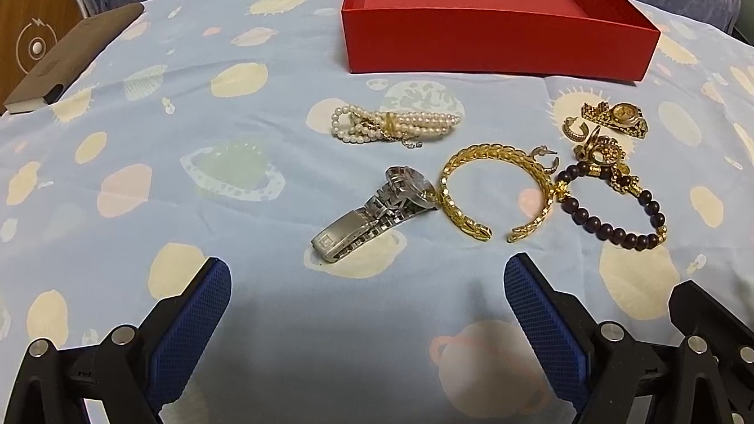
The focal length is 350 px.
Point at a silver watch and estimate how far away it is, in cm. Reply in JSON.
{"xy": [406, 194], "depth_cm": 15.2}
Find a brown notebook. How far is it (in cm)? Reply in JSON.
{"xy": [87, 39], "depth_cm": 32.2}
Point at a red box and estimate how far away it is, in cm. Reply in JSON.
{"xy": [490, 24], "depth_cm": 19.9}
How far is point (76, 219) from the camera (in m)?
0.17
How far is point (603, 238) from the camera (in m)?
0.14
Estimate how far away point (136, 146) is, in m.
0.20
